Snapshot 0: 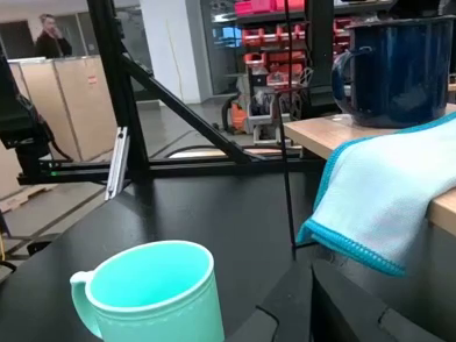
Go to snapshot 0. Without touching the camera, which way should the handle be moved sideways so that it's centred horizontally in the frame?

Right

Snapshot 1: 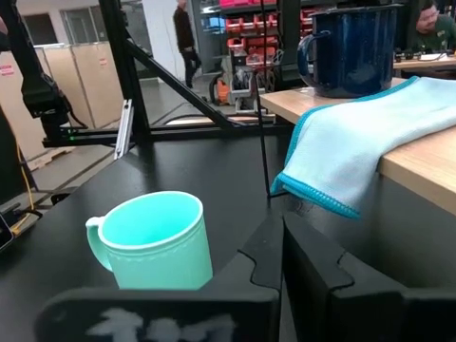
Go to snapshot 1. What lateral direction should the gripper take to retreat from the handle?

Left

